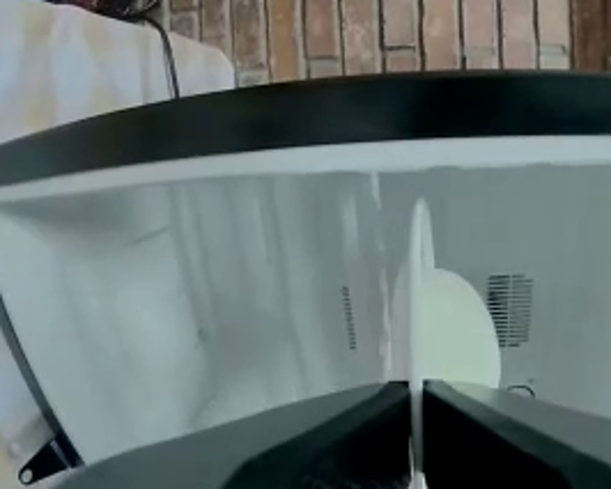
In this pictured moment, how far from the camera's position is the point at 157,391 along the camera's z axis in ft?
1.04

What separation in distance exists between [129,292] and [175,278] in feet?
0.20

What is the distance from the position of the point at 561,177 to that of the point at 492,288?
4.93 inches

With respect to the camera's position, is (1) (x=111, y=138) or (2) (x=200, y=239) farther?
(2) (x=200, y=239)

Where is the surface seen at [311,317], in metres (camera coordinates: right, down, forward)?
(0.005, 0.078, 0.375)

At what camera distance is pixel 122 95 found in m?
0.34

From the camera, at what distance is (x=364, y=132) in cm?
10.0

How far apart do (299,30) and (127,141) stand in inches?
17.40

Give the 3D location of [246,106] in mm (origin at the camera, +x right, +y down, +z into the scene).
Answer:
(-20, -43, 109)

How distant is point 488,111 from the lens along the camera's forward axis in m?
0.09

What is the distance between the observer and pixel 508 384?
1.076 ft

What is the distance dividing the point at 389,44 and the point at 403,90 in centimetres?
42.6

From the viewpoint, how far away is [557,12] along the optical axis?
1.115ft

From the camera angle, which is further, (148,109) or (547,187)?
(547,187)

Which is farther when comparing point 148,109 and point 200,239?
point 200,239

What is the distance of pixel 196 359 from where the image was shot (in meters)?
0.38

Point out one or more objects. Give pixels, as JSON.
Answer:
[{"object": "plate", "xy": [449, 331]}]

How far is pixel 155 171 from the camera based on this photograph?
0.420ft
